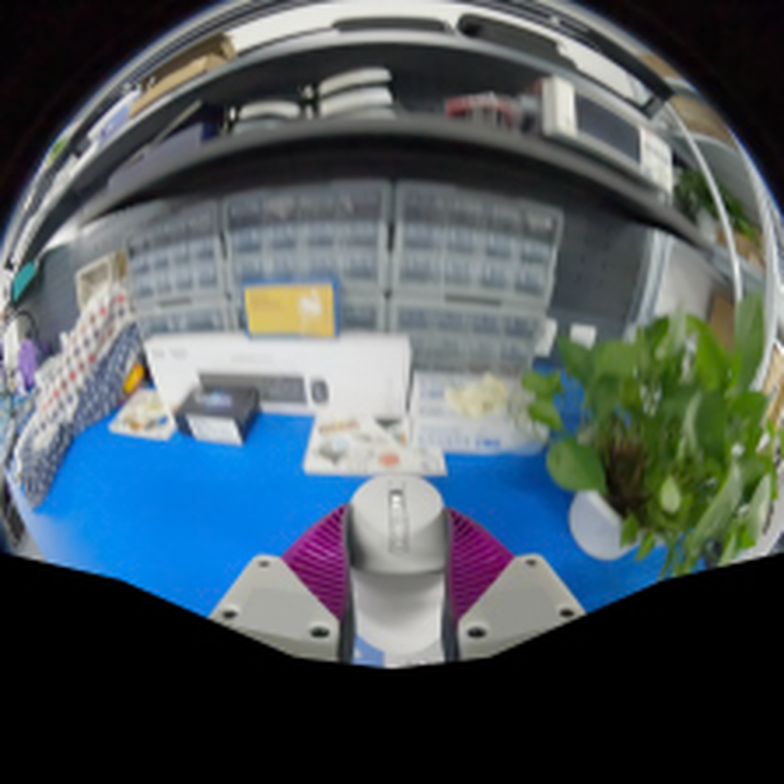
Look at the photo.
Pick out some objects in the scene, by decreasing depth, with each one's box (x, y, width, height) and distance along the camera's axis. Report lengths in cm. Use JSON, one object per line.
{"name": "white cardboard box", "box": [410, 371, 136, 84], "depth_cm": 44.4}
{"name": "small black box", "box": [175, 388, 84, 56], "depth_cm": 43.4}
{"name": "yellow box", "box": [245, 284, 91, 56], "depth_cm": 42.5}

